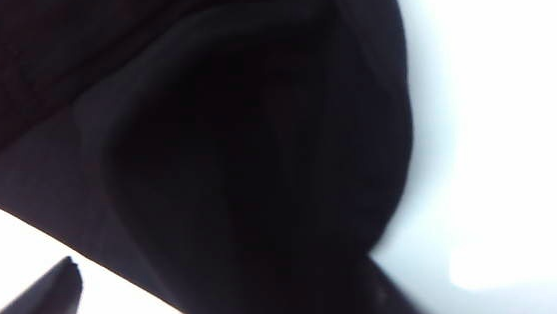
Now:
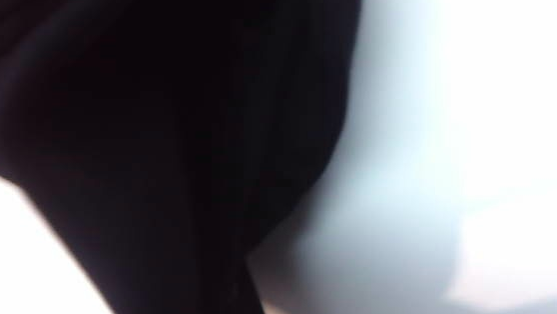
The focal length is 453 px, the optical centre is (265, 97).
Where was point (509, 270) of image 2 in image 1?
out of view
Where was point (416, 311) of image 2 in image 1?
out of view
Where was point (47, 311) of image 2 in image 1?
out of view
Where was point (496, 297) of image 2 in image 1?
out of view
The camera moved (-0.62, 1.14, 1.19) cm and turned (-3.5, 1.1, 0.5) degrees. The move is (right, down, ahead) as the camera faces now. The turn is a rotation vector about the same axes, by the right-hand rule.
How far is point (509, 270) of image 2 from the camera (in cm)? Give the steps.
Same point in image 1: out of view, so can't triangulate
Depth by eye ≈ 8.2 cm
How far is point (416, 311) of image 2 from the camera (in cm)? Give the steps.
Same point in image 1: out of view, so can't triangulate
Depth by eye ≈ 9.3 cm
